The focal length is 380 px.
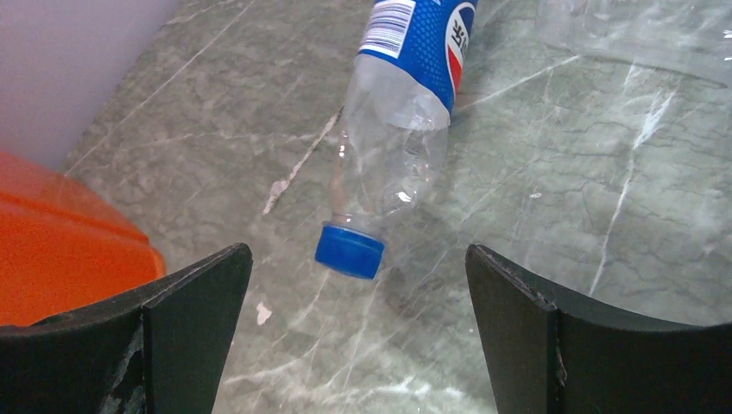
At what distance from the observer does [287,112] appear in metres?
0.27

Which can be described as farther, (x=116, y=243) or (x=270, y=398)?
(x=116, y=243)

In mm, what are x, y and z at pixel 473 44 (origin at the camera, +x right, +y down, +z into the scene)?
(61, -98, 227)

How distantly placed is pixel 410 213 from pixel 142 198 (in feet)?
0.78

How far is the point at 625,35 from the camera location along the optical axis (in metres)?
0.19

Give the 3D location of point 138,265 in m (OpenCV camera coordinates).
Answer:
(-0.162, 0.041, 0.257)

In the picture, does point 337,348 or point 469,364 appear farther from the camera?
point 337,348

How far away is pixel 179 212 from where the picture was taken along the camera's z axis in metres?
0.29

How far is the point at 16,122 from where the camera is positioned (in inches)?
14.25

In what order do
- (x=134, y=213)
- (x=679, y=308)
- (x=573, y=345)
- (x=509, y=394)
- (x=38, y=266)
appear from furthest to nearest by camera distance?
(x=134, y=213) → (x=38, y=266) → (x=679, y=308) → (x=509, y=394) → (x=573, y=345)

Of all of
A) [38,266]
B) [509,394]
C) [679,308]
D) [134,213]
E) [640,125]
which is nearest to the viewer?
[509,394]

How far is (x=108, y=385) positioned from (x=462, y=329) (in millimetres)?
145

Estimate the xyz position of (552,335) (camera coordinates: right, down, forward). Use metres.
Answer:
(0.038, 0.028, 0.079)

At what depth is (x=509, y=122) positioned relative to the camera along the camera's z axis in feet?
0.66

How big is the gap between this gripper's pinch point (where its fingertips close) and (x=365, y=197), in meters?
0.03

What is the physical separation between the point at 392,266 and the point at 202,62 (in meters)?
0.27

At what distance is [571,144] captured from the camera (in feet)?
0.60

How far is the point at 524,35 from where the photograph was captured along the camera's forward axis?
0.21 meters

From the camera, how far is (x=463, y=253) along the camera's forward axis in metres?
0.19

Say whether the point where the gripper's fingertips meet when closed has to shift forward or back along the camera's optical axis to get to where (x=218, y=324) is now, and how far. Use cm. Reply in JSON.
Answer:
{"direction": "back", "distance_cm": 3.1}

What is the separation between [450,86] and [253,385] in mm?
198

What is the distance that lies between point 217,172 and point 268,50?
0.11m

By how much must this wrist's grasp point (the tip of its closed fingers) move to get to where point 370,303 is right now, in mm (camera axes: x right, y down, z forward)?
(5, 34, 52)

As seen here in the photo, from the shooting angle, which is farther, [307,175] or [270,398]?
[307,175]

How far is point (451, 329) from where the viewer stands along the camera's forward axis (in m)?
0.18

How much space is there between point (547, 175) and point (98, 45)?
17.46 inches

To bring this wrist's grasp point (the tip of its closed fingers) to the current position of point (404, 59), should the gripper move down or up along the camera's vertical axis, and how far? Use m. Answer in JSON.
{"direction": "up", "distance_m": 0.085}
